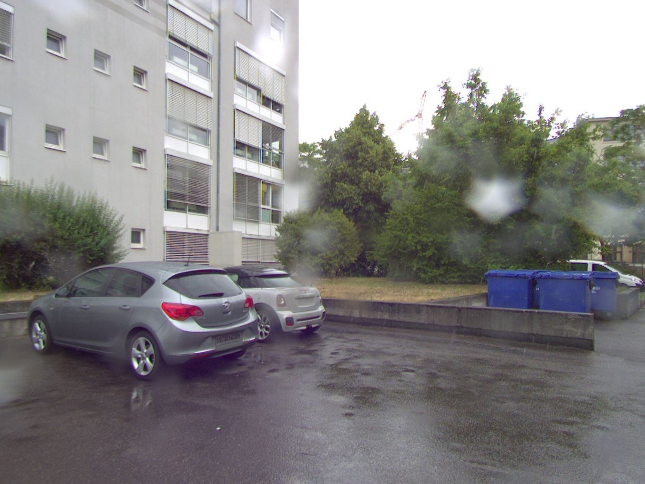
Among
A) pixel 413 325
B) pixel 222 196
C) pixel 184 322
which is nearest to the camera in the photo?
pixel 184 322

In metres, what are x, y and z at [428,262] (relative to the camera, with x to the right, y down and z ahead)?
(4.06, 0.75, 18.21)

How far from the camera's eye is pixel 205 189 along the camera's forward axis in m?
21.3

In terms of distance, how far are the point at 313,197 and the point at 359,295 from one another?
2648cm

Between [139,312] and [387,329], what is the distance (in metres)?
5.31

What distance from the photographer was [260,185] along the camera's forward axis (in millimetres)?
24829

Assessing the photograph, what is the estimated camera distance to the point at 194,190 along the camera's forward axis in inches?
805

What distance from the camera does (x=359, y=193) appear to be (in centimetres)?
3546

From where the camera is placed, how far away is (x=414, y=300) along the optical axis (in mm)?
10369

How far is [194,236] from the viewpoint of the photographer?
21.8m

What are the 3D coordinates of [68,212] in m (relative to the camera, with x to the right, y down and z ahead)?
(-5.96, -0.67, 10.68)

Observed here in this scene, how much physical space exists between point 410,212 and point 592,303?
25.4ft

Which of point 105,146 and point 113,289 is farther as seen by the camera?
point 105,146

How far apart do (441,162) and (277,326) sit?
41.2 ft

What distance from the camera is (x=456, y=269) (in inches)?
708

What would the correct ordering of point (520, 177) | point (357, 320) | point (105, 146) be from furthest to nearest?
1. point (520, 177)
2. point (105, 146)
3. point (357, 320)

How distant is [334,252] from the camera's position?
20931 millimetres

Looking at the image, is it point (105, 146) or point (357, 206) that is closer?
point (105, 146)

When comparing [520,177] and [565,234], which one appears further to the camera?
[565,234]

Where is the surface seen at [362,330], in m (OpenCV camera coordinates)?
(0.83, 1.77, 9.69)

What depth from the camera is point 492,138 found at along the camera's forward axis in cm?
1850

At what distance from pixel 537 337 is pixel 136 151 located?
15.8m

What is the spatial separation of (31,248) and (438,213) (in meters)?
13.4
